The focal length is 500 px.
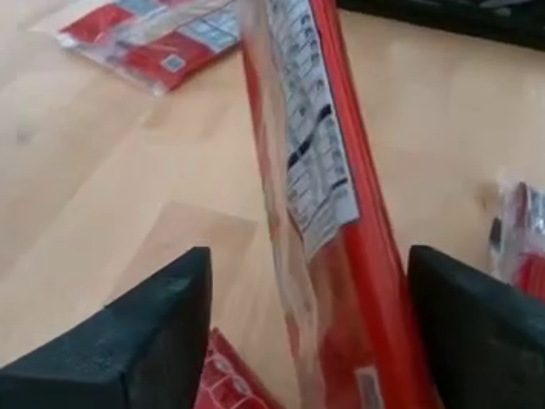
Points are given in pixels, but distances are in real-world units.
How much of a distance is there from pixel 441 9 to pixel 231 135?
25.5 centimetres

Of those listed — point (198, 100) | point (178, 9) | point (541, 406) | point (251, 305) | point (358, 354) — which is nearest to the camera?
point (541, 406)

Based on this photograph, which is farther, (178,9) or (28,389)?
(178,9)

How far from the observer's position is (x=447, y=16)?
43.5 centimetres

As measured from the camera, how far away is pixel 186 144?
292mm

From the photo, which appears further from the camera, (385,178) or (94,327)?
(385,178)

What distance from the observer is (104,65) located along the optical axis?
34.1cm

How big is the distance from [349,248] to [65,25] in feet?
1.223

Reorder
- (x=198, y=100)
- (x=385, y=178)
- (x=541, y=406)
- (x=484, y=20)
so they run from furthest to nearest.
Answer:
1. (x=484, y=20)
2. (x=198, y=100)
3. (x=385, y=178)
4. (x=541, y=406)

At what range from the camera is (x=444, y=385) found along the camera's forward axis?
9.0 cm

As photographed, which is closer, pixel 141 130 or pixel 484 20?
pixel 141 130

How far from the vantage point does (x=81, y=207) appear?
0.818 feet

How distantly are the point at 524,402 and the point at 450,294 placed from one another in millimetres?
21

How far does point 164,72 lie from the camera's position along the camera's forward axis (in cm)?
33.2

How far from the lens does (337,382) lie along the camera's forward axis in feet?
0.328

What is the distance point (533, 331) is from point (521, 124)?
1.045ft

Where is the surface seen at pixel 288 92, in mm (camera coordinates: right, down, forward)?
(4, -26, 113)

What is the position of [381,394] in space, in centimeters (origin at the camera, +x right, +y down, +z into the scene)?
(1.9, 3.3, 8.8)

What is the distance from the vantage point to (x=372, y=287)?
0.296 feet

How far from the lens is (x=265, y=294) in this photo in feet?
0.733

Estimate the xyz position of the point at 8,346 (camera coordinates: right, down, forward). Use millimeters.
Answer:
(-104, 56, 195)

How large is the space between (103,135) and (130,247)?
0.089m

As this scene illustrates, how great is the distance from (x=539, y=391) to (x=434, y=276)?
30mm
